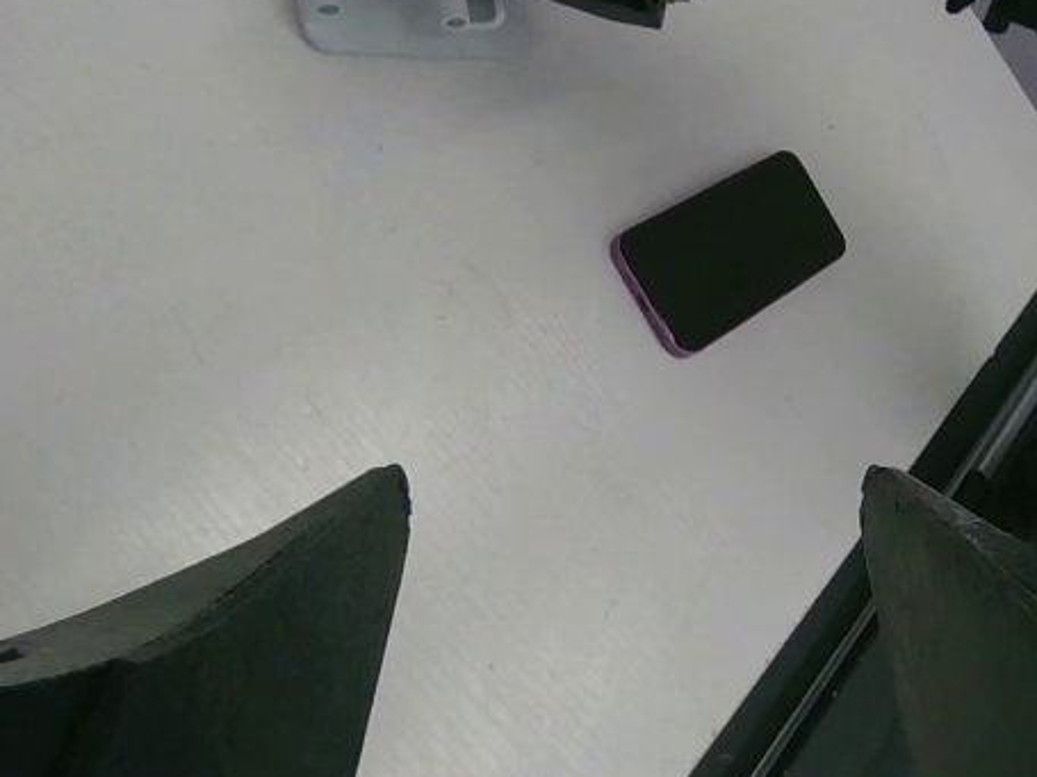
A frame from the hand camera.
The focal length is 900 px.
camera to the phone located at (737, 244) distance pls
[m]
~0.477 metres
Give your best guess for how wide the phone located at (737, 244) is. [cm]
~6.8 centimetres
